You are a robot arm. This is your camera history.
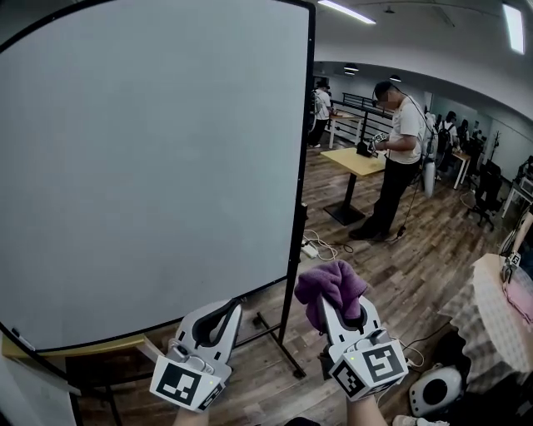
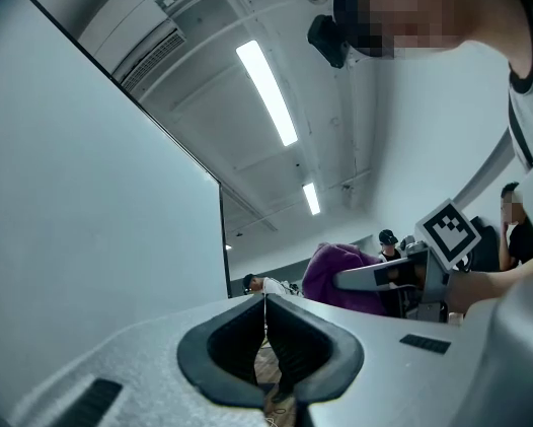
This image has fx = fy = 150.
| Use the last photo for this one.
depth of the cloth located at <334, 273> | 0.20 meters |
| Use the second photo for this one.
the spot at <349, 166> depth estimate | 3.00 meters |
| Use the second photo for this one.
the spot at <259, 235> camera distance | 4.94 meters |
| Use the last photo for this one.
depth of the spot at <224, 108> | 1.81 meters |
